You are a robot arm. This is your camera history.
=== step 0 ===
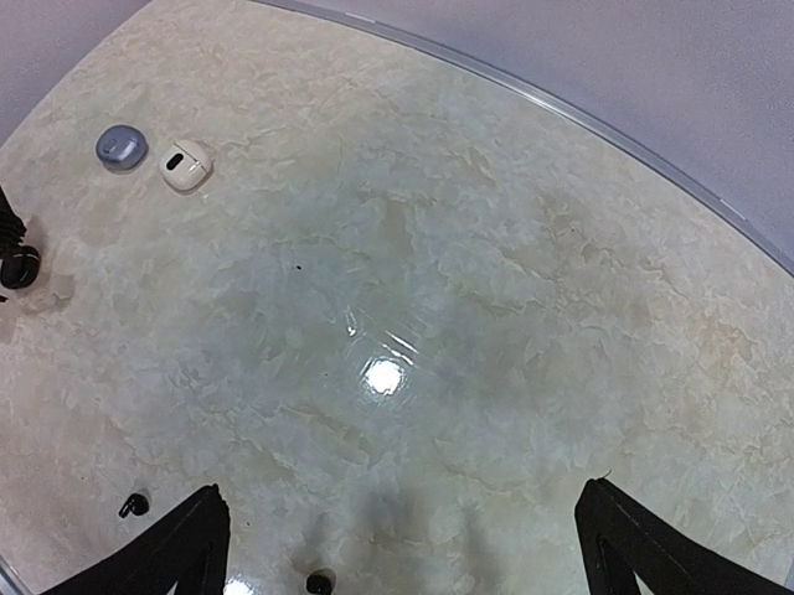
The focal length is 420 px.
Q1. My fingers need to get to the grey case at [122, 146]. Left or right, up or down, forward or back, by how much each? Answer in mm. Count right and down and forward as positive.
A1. -280, -79, +318

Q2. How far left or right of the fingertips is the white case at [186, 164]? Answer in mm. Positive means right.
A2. -193

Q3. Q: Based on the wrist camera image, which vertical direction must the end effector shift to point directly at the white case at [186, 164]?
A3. up

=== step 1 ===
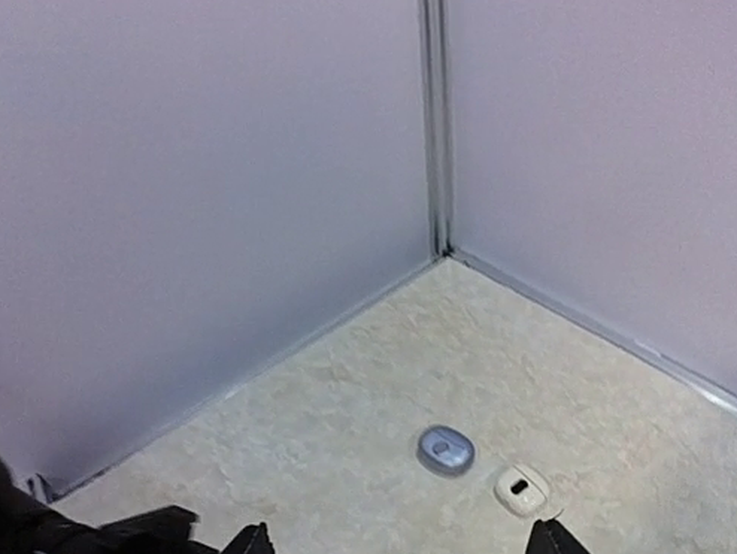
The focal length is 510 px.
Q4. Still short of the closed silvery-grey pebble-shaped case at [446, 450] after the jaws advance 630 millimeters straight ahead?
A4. no

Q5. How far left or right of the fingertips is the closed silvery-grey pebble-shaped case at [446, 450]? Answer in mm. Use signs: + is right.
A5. +56

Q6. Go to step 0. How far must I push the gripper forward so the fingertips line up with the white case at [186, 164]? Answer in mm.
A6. 299

